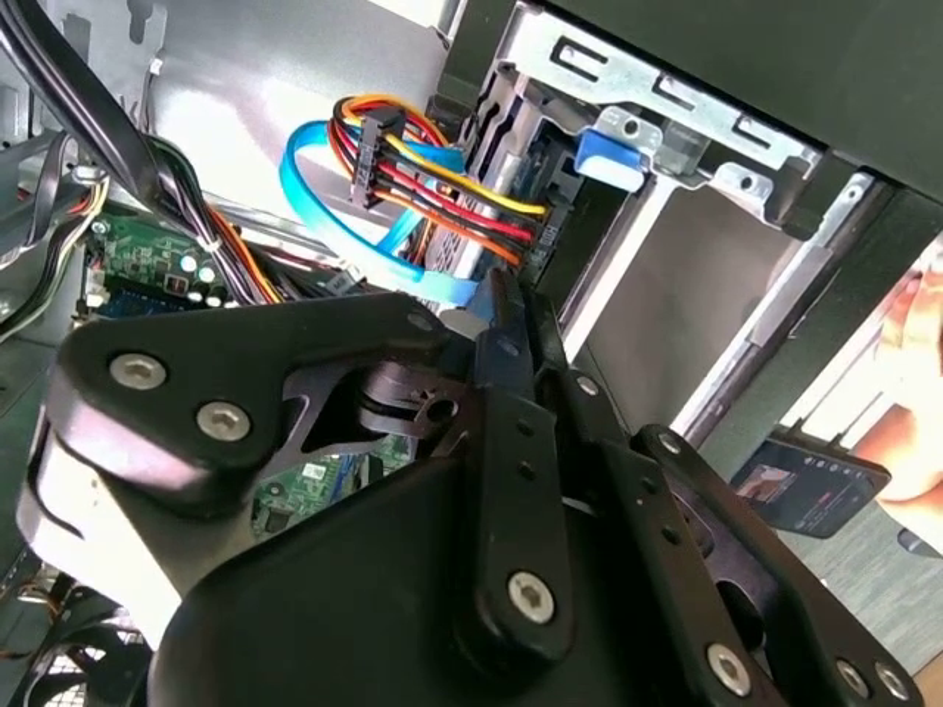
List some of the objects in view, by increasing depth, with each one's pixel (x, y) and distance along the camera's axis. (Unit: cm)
multicolored power cable: [444, 196], 14.8 cm
black cable bundle: [151, 170], 18.1 cm
green circuit board: [133, 246], 28.7 cm
black cable bundle: [44, 289], 29.0 cm
black computer fan: [89, 659], 32.8 cm
green circuit board: [282, 501], 38.8 cm

